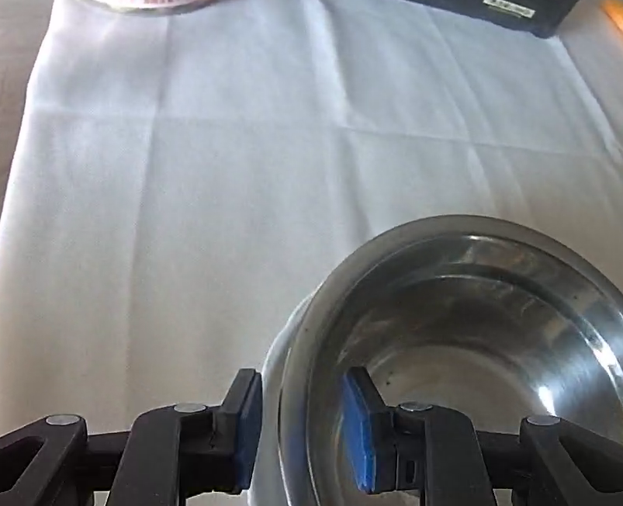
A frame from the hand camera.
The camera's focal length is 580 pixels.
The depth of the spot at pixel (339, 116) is 32.4 cm.
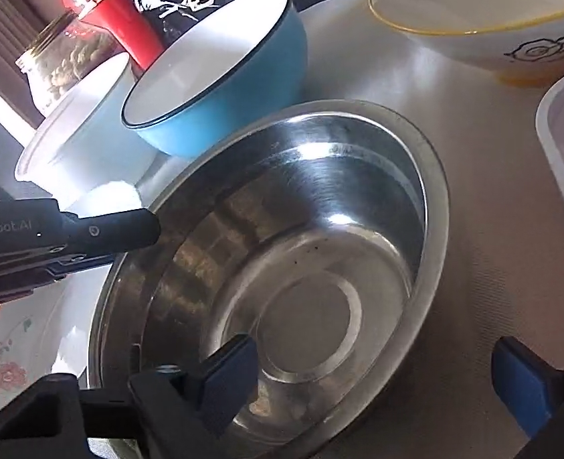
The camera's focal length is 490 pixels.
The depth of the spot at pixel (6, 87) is 124.6 cm.
